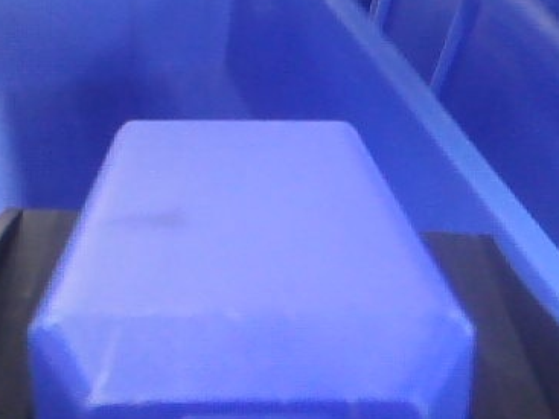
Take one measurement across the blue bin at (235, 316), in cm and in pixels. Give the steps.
Physical size ≈ 4.1 cm
Edges: (37, 316), (462, 316)
Apparent size = 462 - 37 = 425 px
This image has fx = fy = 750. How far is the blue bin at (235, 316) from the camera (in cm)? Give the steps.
Depth = focal length × physical size / apparent size = 750 × 4.1 / 425 = 7.2 cm
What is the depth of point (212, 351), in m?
0.069
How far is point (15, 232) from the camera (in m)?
0.111
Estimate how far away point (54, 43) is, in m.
0.613
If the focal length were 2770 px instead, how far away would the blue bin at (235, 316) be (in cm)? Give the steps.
Depth = focal length × physical size / apparent size = 2770 × 4.1 / 425 = 26.7 cm
